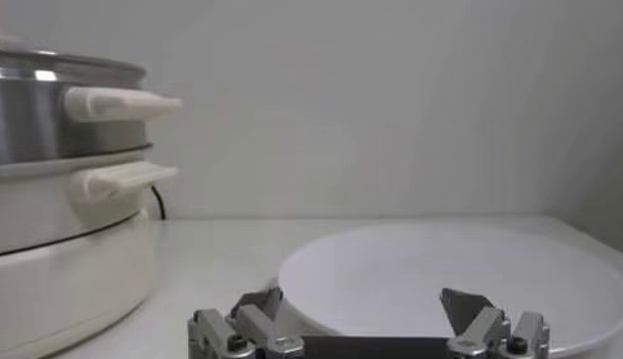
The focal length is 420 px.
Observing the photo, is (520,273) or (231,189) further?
(231,189)

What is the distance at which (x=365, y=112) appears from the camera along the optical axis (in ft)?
2.26

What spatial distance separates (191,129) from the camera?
2.342 feet

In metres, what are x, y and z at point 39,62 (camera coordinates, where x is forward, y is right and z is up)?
(0.299, -0.182, 0.078)

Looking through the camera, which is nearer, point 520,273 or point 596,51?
point 520,273

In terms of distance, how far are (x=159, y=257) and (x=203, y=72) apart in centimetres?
31.0

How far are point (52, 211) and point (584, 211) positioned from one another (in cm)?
76.5

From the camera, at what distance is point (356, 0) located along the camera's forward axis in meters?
0.66

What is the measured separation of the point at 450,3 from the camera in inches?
25.46

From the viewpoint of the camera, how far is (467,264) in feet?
1.54

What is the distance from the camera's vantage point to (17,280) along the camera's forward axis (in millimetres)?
296

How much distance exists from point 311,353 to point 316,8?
1.990 ft

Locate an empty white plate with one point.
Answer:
(467, 274)

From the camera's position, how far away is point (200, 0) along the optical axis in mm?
679

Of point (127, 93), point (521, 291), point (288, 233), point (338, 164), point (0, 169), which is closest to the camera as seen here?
point (0, 169)

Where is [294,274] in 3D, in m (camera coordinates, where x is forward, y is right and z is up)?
(0.408, -0.016, -0.092)

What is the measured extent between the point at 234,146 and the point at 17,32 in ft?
1.27

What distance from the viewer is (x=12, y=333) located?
0.30 meters
